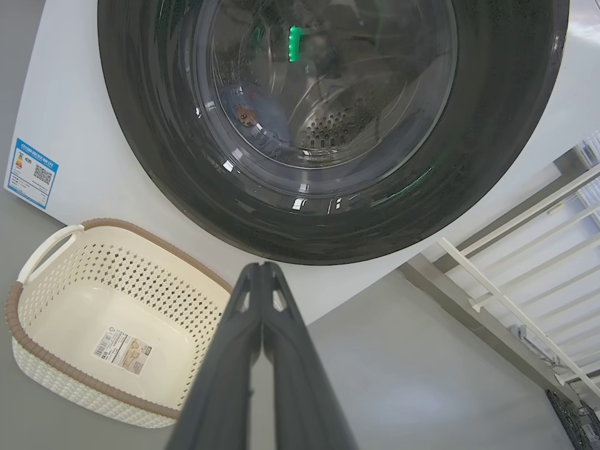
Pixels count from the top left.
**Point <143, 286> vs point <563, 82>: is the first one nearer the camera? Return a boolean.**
False

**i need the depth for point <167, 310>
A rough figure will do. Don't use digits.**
Twenty inches.

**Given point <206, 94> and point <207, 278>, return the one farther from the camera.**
Point <207, 278>.

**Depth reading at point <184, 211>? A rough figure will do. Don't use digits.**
Sixteen inches.

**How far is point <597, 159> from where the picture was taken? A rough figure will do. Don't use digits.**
Forty-six inches.

